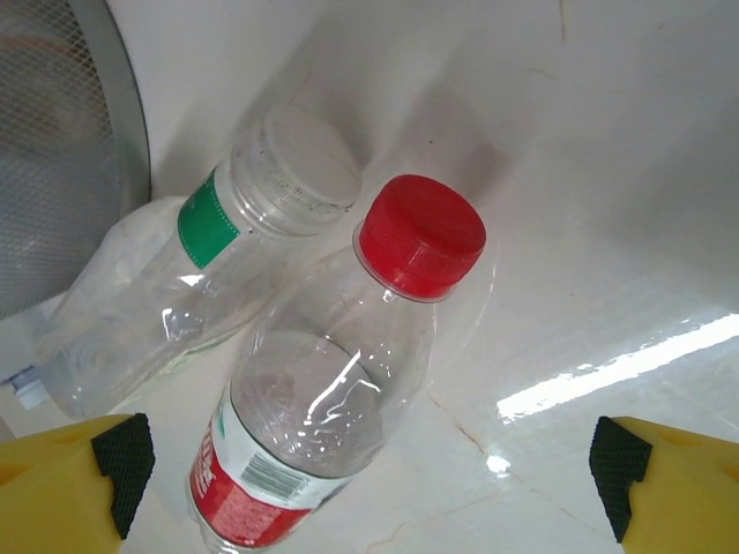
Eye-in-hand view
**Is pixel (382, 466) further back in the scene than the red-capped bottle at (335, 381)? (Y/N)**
Y.

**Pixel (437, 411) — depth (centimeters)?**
~18.8cm.

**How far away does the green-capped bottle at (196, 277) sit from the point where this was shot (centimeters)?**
~16.3cm.

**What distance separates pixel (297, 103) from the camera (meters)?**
~0.171m.

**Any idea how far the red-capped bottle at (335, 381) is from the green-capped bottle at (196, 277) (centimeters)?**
~6.2cm.

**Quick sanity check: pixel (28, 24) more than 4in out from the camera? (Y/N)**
Y.

